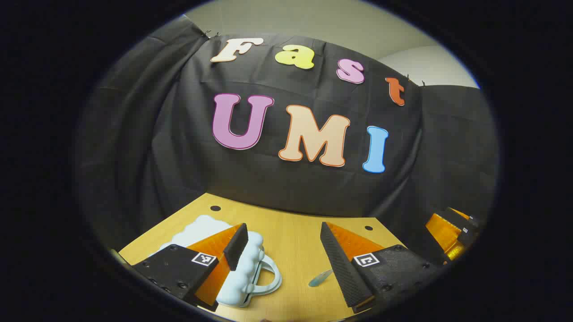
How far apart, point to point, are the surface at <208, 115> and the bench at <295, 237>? Roughly 756mm.
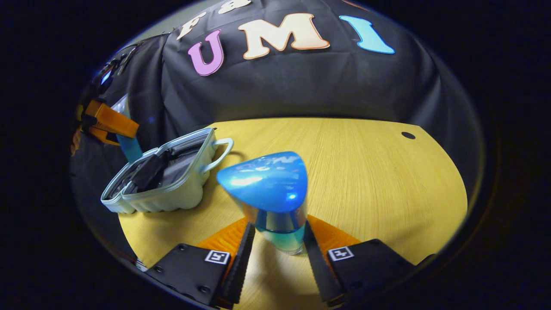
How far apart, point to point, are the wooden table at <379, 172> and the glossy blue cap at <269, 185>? Roughly 249mm.
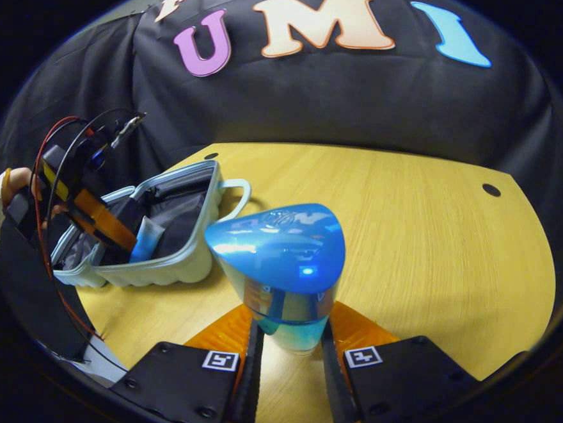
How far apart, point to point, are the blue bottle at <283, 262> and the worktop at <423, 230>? Roughly 299mm.
